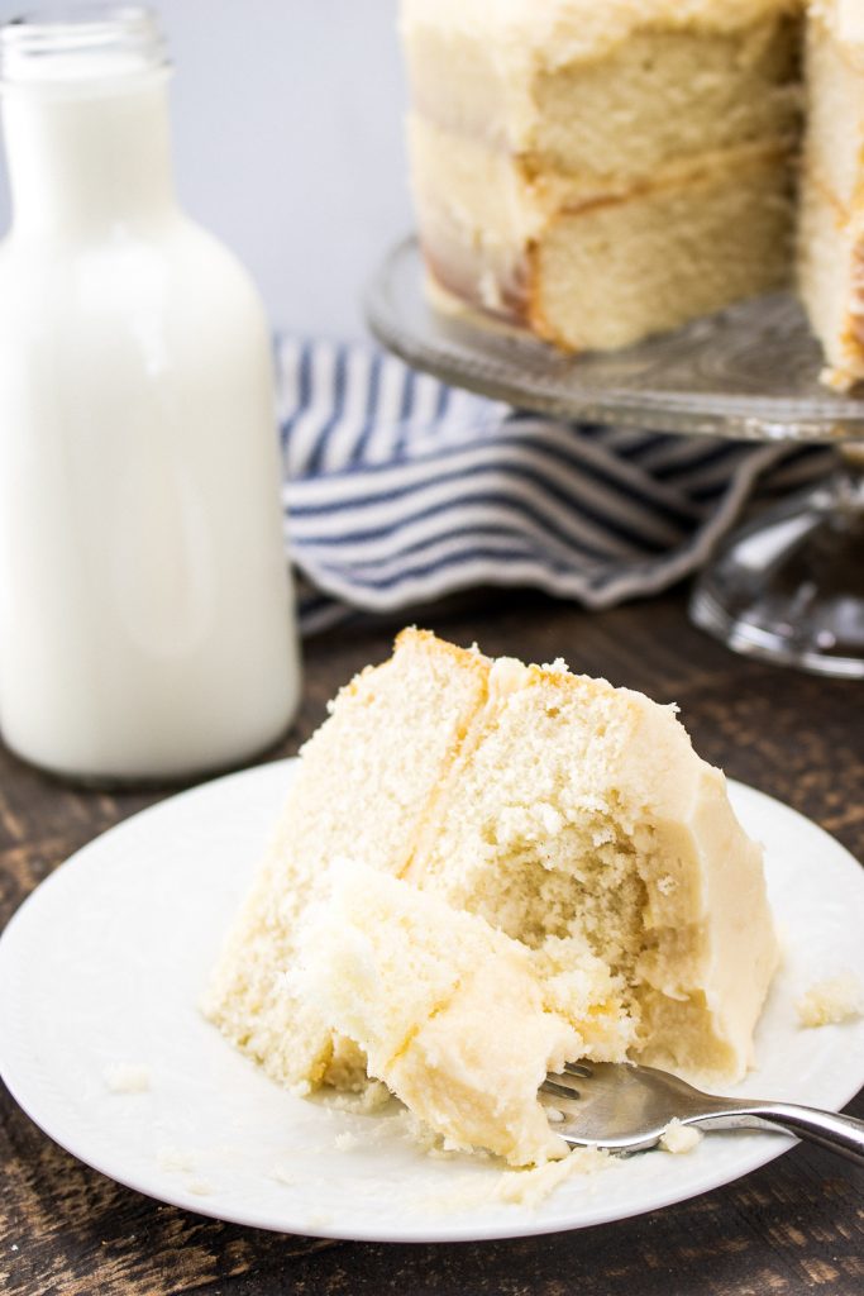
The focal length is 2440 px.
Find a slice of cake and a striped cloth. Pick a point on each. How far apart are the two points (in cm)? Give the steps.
Slice of cake: at (495, 899), depth ~ 49.3 cm
Striped cloth: at (491, 490), depth ~ 75.4 cm
Offset in the image plane ~ 9.9 cm
Depth offset = 75.4 - 49.3 = 26.1 cm
Straight-line distance = sqrt(offset in the image plane**2 + depth offset**2) = sqrt(9.9**2 + 26.1**2) = 27.9 cm
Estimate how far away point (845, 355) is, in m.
0.659
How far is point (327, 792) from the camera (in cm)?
51.9
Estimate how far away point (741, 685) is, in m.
0.688
